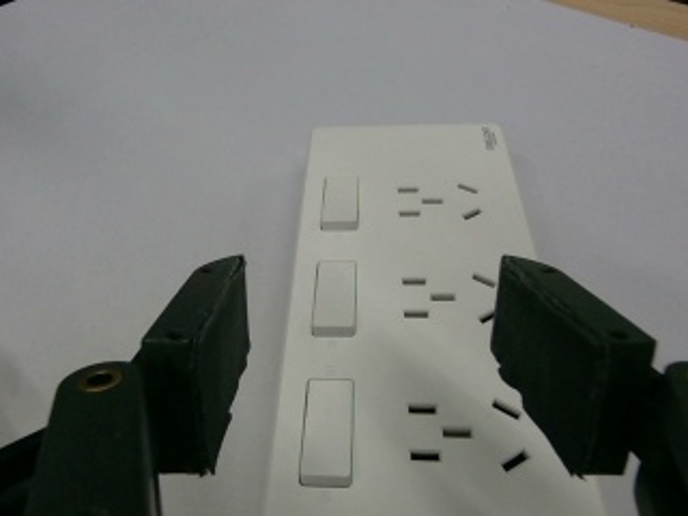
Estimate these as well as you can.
(1) Tell me how much more distant the surface at (482, 463) is than the surface at (618, 413). In cm, please. Answer in a sentence.
Solution: Measured from the camera, the surface at (482, 463) sits behind the surface at (618, 413) by 5 centimeters.
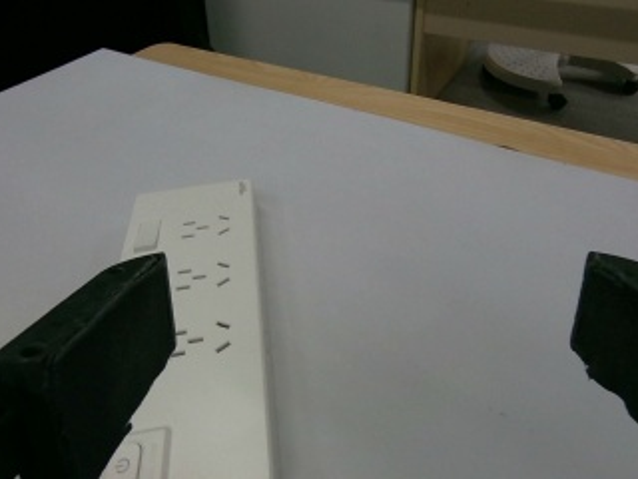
(2) Tell me how much more distant the surface at (162, 78) is than the surface at (314, 404). In cm, please. Answer in a sentence.
Solution: Measured from the camera, the surface at (162, 78) sits behind the surface at (314, 404) by 31 centimeters.
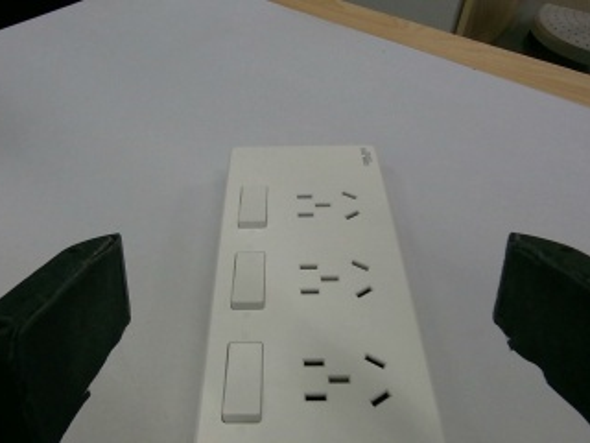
(3) Tell me how much more distant the surface at (519, 139) is than the surface at (500, 338). In cm, please. Answer in a sentence.
Solution: Measured from the camera, the surface at (519, 139) sits behind the surface at (500, 338) by 10 centimeters.
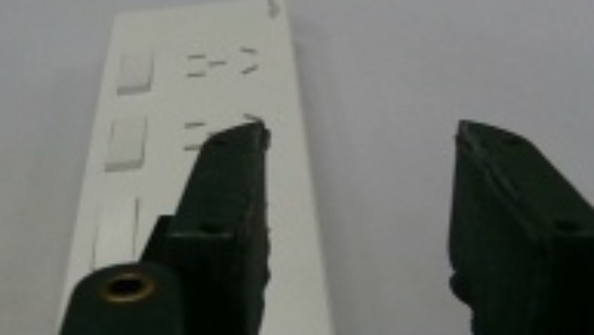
(4) Tell me how much more distant the surface at (241, 47) is than the surface at (297, 149). In cm, please. Answer in a sentence.
Solution: Measured from the camera, the surface at (241, 47) sits behind the surface at (297, 149) by 4 centimeters.
